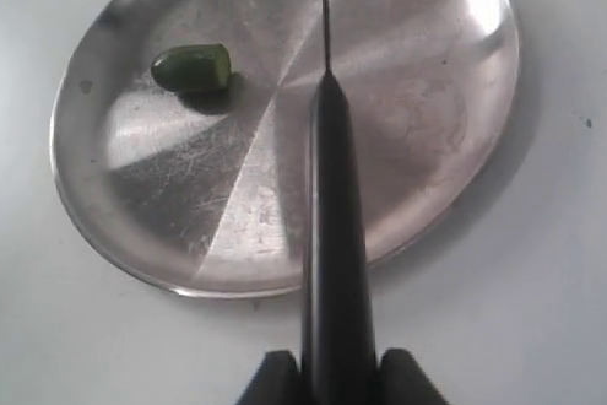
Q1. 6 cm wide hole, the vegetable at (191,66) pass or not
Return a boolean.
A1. true

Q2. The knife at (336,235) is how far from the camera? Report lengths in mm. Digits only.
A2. 128

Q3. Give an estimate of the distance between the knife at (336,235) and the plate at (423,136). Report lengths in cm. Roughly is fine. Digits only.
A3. 20

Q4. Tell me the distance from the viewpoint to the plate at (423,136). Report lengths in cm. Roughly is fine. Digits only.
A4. 31

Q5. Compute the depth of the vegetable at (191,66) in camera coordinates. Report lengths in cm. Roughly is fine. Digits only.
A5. 34

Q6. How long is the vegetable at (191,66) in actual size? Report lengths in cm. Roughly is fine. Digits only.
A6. 5

